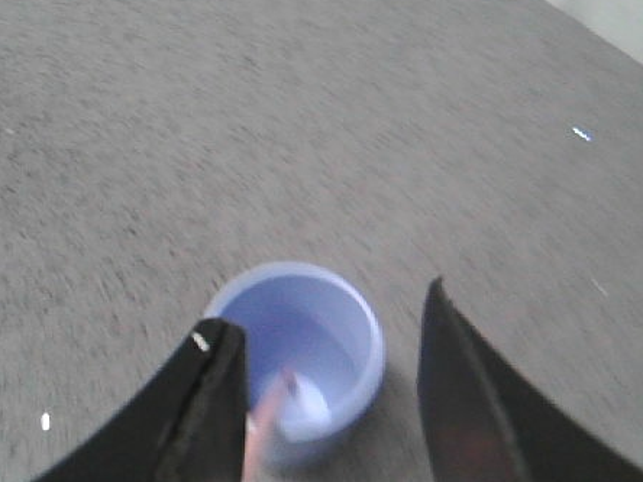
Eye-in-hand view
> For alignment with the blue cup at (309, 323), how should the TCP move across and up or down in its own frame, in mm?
8 mm to the left; 121 mm down
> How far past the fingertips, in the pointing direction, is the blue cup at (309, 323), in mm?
Approx. 202 mm
